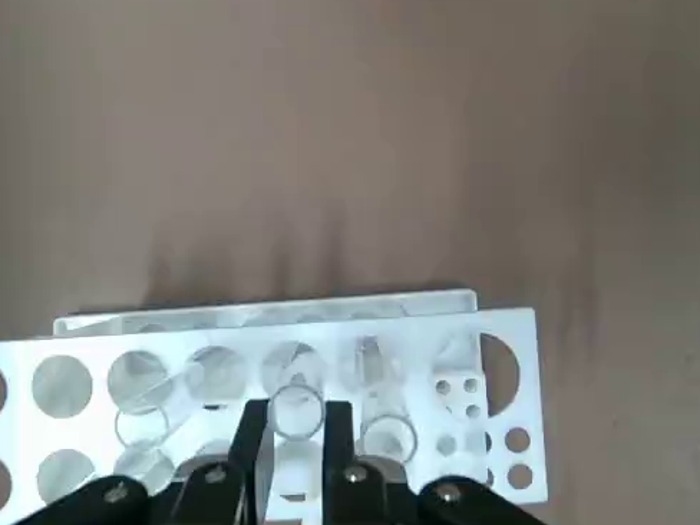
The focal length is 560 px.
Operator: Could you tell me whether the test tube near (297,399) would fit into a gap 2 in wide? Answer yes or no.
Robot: yes
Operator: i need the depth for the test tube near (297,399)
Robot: 7.0 in
